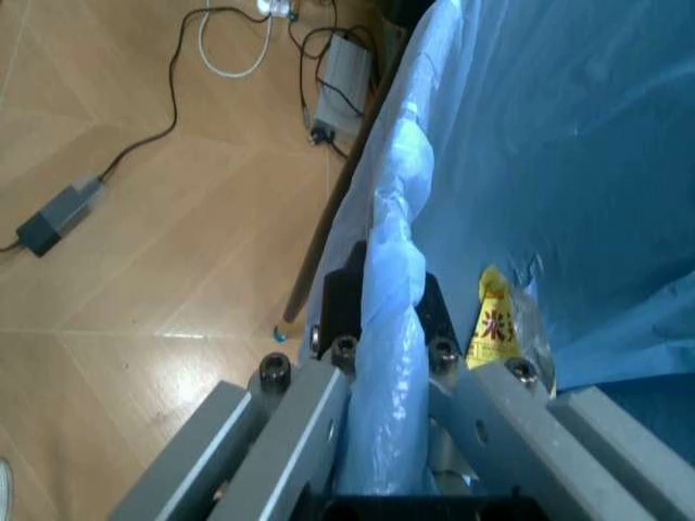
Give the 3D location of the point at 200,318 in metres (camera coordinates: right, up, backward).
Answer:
(-0.345, -0.104, -0.815)

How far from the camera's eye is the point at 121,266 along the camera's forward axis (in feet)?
2.612

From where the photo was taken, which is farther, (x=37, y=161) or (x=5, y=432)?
(x=37, y=161)

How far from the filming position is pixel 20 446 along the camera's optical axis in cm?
66.7

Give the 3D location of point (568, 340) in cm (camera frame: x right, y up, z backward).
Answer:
(13.8, -3.9, -22.1)

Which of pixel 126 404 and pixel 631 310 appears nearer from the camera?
pixel 631 310

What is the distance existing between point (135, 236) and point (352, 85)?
0.667 metres

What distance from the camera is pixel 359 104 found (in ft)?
3.434

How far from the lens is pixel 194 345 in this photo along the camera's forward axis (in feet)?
2.614

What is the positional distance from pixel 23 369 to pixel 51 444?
129mm

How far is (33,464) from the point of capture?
66.6cm

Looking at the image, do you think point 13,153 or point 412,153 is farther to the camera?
point 13,153

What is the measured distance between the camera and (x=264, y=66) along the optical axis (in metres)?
1.041

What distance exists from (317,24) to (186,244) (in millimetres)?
684

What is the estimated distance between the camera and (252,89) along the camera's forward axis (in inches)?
39.83

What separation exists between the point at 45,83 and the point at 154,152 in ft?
0.934

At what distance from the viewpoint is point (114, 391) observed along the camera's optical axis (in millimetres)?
731

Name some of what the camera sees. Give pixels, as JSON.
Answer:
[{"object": "yellow snack wrapper", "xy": [493, 319]}, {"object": "trash bin", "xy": [565, 142]}]
